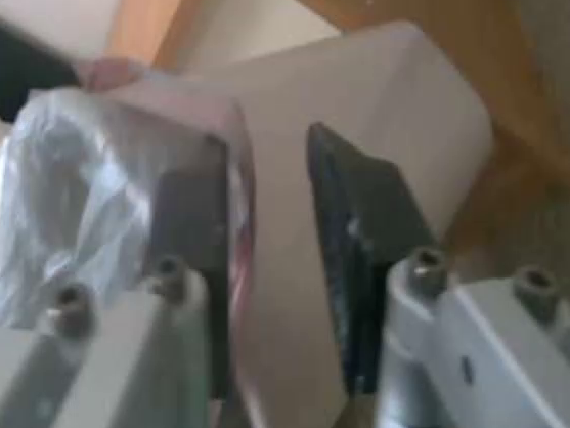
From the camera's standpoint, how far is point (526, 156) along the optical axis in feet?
1.74

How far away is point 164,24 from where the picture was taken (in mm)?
404

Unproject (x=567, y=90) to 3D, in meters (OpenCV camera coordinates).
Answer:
(0.325, -0.109, 0.605)

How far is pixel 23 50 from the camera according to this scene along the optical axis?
30.65 inches

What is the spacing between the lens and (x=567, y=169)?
555 mm

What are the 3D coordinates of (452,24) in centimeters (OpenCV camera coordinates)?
(17.5, -15.1, 53.4)

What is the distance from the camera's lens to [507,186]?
1.859ft

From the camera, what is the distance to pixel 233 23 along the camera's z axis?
0.40 m

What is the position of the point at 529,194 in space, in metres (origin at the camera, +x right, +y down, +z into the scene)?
(0.266, -0.018, 0.577)

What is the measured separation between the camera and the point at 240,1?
1.270 feet

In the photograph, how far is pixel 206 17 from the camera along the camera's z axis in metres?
0.39

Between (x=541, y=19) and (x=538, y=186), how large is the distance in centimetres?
19.3

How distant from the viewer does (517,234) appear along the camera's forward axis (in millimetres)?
614
